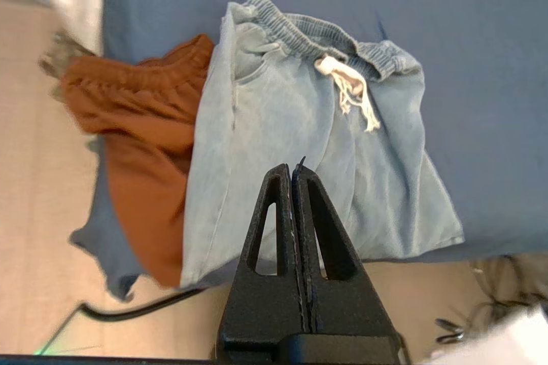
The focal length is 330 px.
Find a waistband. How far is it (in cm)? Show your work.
Pixel: (313, 37)
Edge pixels: (253, 17), (405, 68)
Span in pixels = √((405 − 253)² + (68 − 17)²) = 160 px
True span ≈ 29.6 cm
Distance = focal length × true span / span in pixels = 330 × 29.6 / 160 = 61.0 cm
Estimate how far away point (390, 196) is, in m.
0.590
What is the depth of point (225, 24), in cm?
49.5
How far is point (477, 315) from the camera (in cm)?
125.8
